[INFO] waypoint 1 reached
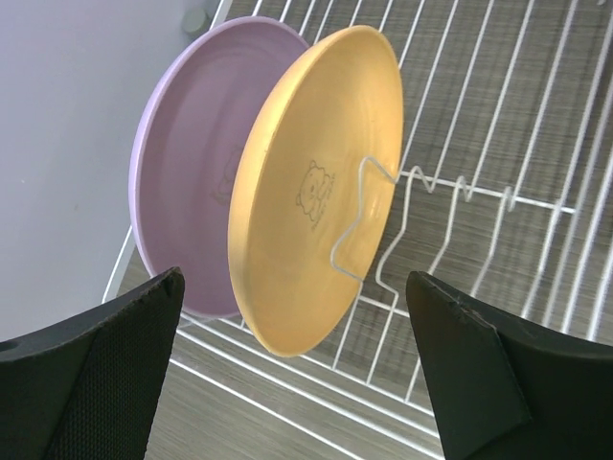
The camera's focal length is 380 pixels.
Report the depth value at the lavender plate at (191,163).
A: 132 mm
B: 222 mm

B

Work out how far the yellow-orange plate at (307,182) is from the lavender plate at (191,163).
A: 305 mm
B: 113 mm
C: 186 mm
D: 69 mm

D

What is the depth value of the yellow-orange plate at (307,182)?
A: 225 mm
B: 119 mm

A

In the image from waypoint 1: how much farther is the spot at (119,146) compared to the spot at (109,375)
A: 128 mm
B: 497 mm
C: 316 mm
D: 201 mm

C

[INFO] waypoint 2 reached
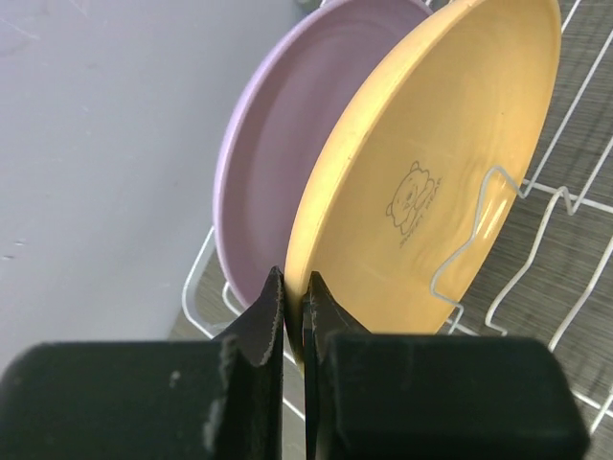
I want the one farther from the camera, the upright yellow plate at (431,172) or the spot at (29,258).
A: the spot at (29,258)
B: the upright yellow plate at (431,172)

A

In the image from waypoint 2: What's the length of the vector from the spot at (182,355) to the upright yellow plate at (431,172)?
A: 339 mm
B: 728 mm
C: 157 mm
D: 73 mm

C

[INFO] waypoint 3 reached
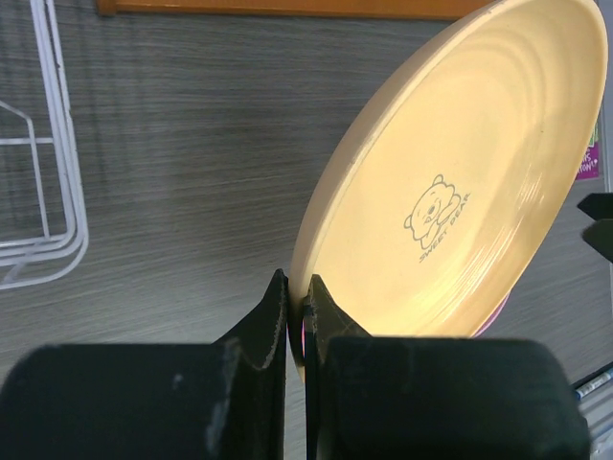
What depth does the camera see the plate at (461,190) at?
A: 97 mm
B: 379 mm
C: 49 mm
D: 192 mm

D

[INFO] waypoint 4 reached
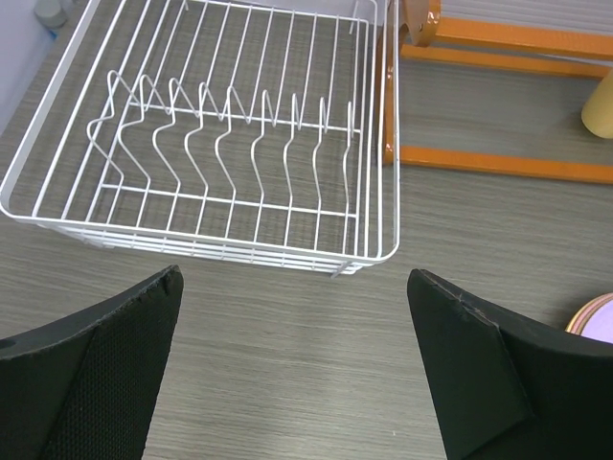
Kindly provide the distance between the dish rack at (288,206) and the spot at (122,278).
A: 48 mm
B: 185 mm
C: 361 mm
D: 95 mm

B

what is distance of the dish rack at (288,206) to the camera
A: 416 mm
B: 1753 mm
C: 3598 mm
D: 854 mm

A

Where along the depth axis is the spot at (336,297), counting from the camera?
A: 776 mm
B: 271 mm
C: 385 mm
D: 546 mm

C

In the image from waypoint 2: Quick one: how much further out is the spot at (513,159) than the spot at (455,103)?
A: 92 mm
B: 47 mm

B

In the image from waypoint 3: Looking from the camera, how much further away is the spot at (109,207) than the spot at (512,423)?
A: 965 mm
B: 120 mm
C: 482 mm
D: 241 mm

D

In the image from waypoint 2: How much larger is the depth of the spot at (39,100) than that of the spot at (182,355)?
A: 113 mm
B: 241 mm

B

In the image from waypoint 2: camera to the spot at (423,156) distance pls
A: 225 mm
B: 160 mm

B

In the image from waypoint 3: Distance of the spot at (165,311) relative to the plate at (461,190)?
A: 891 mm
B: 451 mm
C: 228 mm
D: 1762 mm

C

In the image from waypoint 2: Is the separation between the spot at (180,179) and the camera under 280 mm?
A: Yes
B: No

B

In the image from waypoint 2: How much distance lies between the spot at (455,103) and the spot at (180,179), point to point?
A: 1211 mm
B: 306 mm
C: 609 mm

B

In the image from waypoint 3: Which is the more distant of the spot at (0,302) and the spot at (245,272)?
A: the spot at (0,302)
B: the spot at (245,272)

B

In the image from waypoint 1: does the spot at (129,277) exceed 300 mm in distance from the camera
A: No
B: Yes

B

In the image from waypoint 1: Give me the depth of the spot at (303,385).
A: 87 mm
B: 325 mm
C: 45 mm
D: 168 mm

B

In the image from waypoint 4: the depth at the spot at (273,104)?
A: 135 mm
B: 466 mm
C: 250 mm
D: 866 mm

B

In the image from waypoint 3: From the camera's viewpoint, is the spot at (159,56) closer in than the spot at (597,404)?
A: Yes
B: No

A

